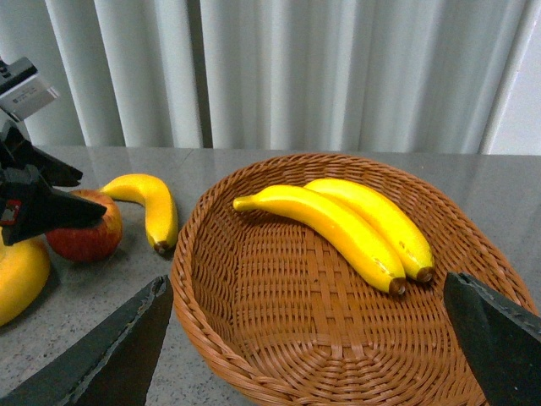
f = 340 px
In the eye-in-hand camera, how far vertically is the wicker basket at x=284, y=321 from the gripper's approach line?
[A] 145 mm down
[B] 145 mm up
A
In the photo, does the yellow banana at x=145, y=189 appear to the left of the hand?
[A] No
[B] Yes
B
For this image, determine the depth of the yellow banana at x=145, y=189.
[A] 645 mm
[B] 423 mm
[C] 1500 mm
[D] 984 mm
B
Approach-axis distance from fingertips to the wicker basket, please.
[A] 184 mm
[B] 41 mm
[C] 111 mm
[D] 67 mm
C
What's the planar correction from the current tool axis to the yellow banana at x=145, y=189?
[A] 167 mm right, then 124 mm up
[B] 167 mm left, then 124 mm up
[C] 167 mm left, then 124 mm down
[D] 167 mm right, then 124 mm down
C
